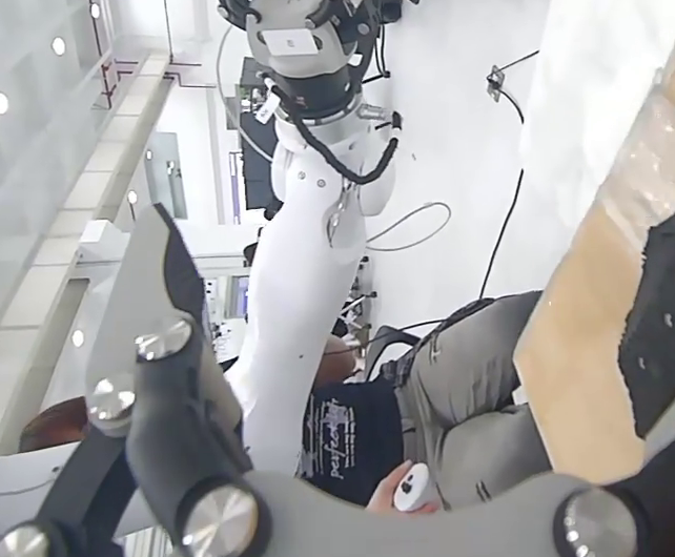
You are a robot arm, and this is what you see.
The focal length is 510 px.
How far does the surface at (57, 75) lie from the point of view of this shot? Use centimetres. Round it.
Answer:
599 cm.
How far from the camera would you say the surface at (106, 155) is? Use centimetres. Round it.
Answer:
592 cm.
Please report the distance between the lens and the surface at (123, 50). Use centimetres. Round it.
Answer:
607 cm.
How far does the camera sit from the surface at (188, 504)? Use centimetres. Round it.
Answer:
7 cm.
